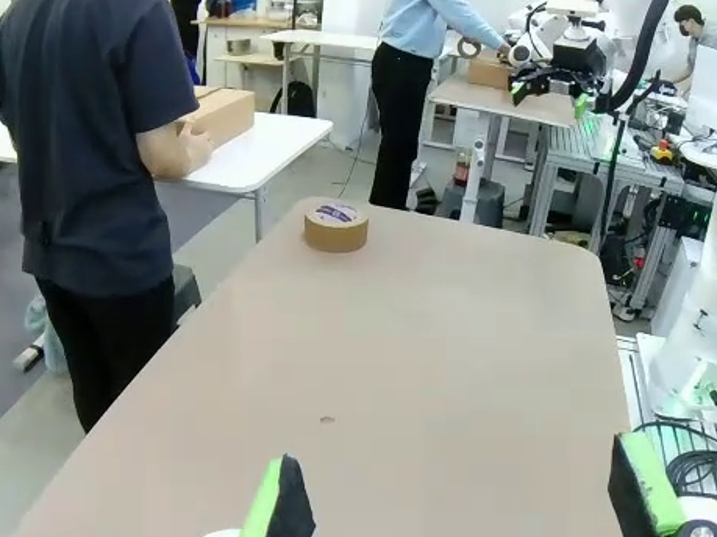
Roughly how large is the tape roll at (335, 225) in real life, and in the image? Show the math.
Physical span ~ 10.3 cm
Edges: (305, 227), (367, 227)
Span in pixels = 367 - 305 = 62 px
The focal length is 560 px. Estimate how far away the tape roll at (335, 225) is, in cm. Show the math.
Depth = focal length * physical span / span in pixels = 560 * 10.3 / 62 = 93.0 cm
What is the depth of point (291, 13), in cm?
376.0
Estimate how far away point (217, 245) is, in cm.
258.9
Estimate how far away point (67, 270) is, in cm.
85.7
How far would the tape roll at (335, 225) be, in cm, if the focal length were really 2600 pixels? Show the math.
Depth = focal length * physical span / span in pixels = 2600 * 10.3 / 62 = 431.9 cm
